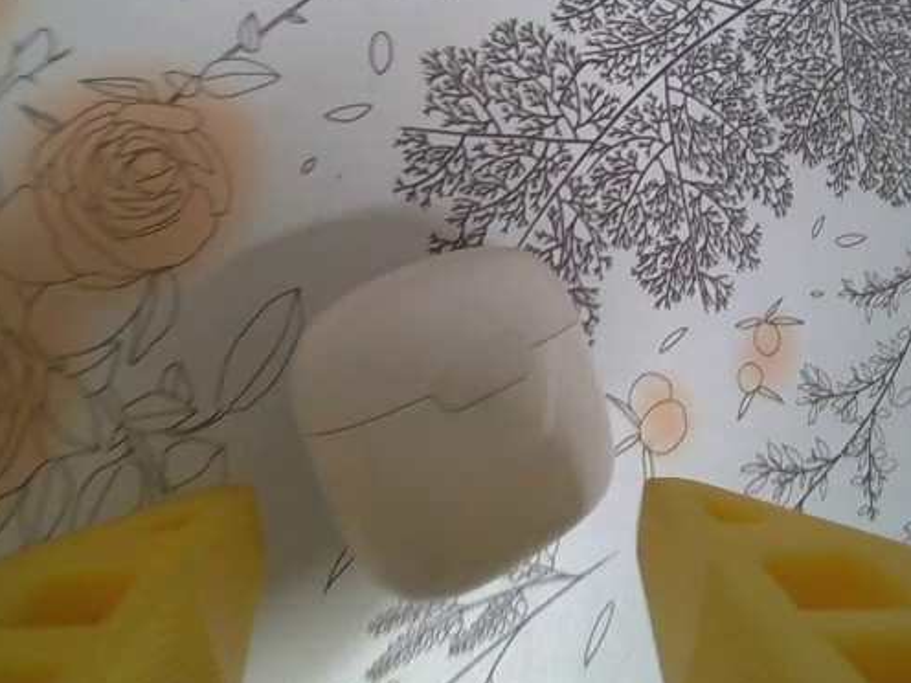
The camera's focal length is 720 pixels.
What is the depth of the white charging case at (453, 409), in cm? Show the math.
Physical size ≈ 4.2 cm
Opposite edges: (401, 271), (512, 566)
Size in the image = √((512 − 401)² + (566 − 271)²) = 315 px
Depth = focal length × physical size ÷ size in the image = 720 × 4.2 ÷ 315 = 9.6 cm
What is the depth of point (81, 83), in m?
0.103
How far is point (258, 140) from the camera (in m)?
0.111
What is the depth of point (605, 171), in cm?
13.3
